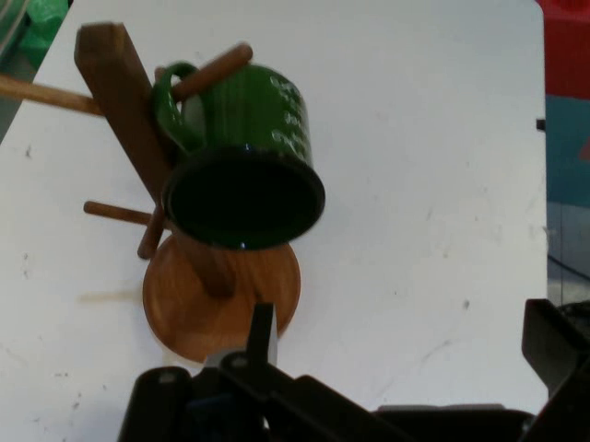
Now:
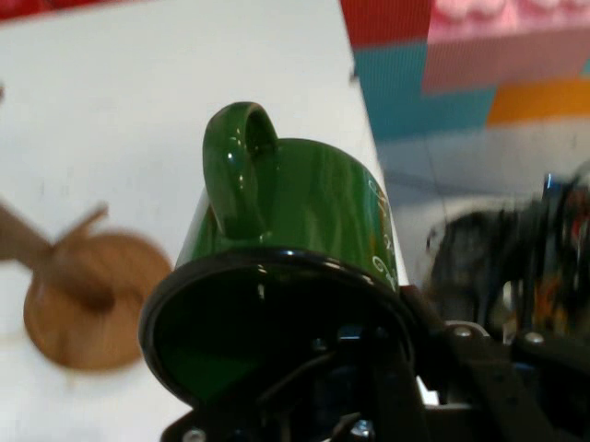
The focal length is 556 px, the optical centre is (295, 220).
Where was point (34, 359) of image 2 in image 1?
[142, 323]
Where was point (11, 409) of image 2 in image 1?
[107, 366]
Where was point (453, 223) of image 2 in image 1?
[575, 307]
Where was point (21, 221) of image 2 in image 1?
hidden
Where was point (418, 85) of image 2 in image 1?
[575, 151]
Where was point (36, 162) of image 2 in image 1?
hidden
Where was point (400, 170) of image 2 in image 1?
hidden
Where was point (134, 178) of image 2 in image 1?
hidden
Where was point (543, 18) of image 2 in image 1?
out of view
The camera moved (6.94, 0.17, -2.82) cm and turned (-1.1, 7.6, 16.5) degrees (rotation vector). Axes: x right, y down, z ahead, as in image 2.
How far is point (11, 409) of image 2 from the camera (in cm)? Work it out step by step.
In image 1: (107, 366)
Lens distortion: small
Without the rotation = (107, 366) rotated by (1.1, -7.6, -16.5) degrees = (74, 422)
Disparity in x = 74 - 11 = 63 px
Pixels from centre = 74 - 295 = -221 px
Depth = (focal length * move right - pixels from centre * move ahead) / disparity = (556 * 6.94 - (-221) * (-2.82)) / 63 = (3858.64 - 623.22) / 63 = 3235.42 / 63 = 51.4 cm
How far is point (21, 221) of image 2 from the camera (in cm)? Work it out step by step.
In image 1: hidden, so can't triangulate
Depth by eye ~ 39.8 cm
